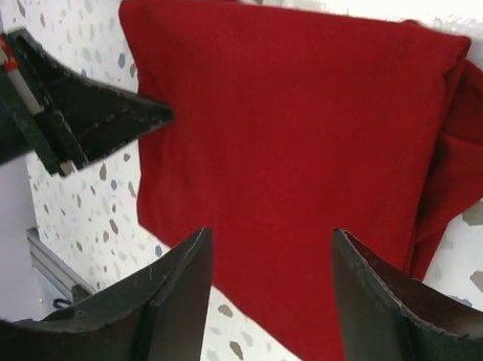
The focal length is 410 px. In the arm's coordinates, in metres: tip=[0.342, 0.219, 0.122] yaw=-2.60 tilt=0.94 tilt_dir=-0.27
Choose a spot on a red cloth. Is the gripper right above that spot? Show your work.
Red cloth: pixel (319, 123)
Spot straight below the gripper: (389, 191)
Gap right in the image ≈ -0.046 m
Gap up in the image ≈ 0.032 m
Image right, in the arm's axes = (cos(yaw), sin(yaw)) = (cos(-2.60), sin(-2.60)) = (-0.857, -0.516)
Image up, in the arm's axes = (-sin(yaw), cos(yaw)) = (0.516, -0.857)
Move = gap right · image right + gap up · image up = -0.046 · (-0.857, -0.516) + 0.032 · (0.516, -0.857) = (0.056, -0.004) m
Goal = tip + move = (0.342, 0.219) + (0.056, -0.004) = (0.398, 0.215) m
Length of the move = √(0.056² + (-0.004)²) = 0.056 m
Lined up (within 0.02 m)? 0.056 ≥ 0.02, so no
